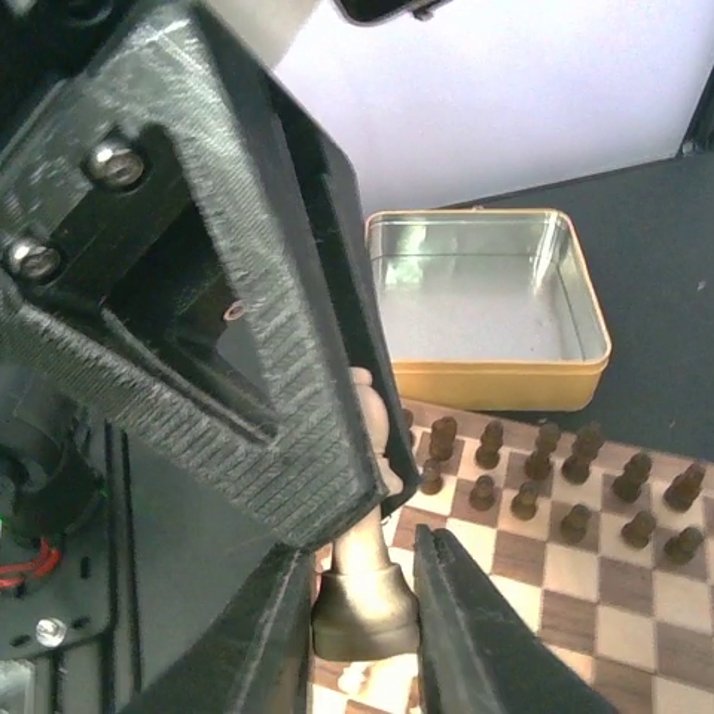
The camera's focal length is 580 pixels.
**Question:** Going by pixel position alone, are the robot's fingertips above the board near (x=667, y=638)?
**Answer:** Yes

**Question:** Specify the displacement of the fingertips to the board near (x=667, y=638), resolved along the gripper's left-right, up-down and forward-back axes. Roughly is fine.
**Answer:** Right 17 cm, then down 20 cm, then forward 15 cm

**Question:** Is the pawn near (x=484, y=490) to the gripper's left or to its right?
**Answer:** Right

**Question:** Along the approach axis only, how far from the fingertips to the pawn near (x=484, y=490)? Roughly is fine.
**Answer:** 22 cm

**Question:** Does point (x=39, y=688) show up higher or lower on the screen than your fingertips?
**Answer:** Lower

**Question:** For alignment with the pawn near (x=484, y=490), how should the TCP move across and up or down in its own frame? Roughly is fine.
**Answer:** Right 8 cm, then down 16 cm

